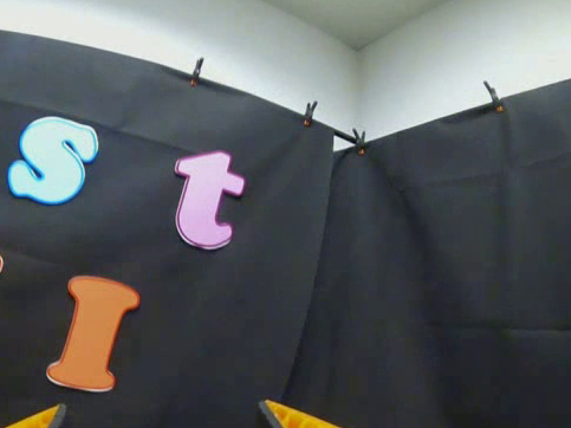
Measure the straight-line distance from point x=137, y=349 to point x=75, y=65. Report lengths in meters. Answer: 0.748 m
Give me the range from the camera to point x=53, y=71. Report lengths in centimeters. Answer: 73.3 cm
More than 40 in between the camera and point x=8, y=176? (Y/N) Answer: N
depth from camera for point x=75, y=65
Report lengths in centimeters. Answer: 76.6 cm
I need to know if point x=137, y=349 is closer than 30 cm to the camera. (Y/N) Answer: N
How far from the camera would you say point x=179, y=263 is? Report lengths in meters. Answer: 0.780 m
